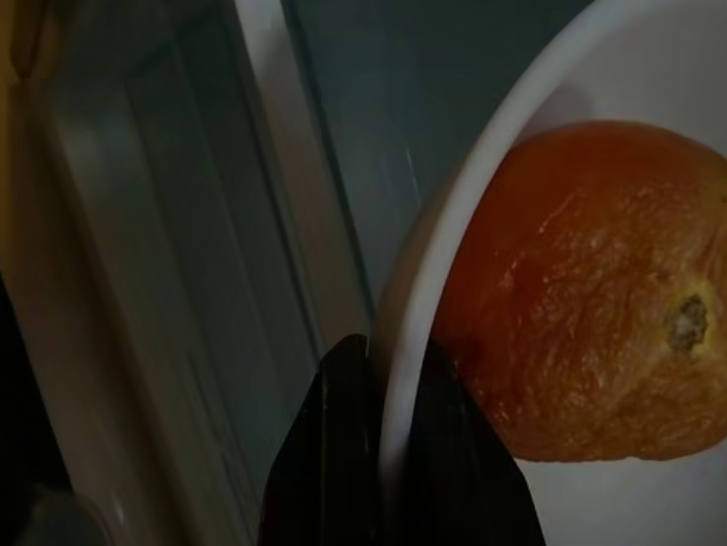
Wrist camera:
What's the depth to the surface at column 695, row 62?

0.124 meters

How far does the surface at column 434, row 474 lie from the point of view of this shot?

0.073 meters

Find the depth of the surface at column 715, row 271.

0.112 meters

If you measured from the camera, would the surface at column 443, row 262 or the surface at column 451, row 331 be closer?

the surface at column 443, row 262

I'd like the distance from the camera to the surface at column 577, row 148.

0.109 meters

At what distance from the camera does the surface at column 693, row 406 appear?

0.115 meters

